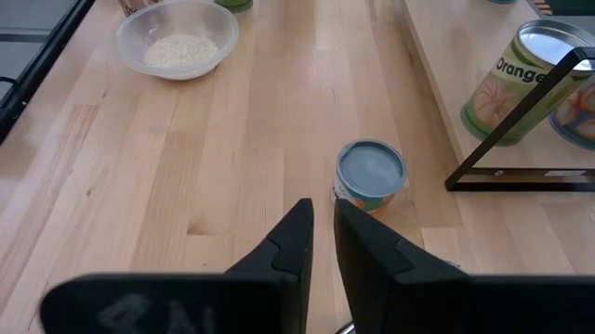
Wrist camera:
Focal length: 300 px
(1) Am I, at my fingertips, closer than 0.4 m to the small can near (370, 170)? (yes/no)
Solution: Yes
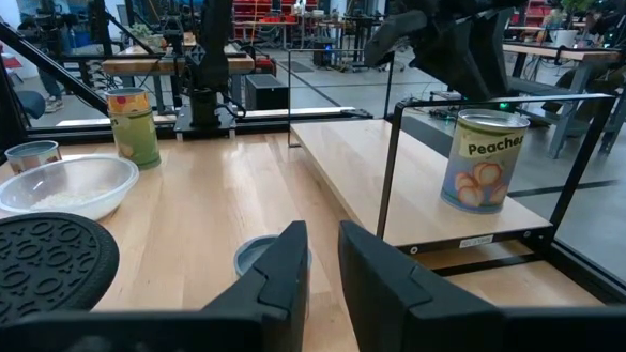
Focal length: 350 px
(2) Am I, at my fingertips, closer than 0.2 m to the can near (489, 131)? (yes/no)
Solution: No
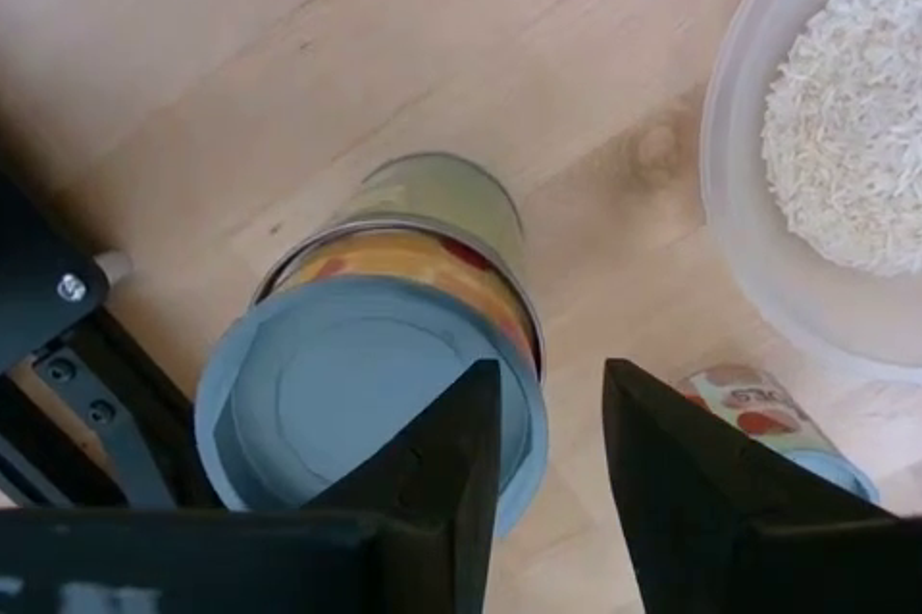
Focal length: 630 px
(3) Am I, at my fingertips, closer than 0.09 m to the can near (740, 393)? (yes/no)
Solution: No
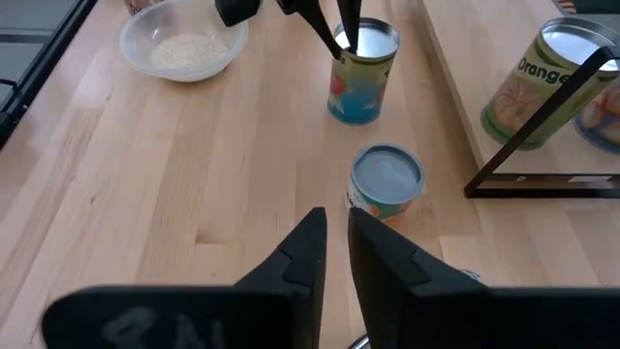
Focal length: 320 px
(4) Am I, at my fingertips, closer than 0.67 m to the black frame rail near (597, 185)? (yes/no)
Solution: Yes
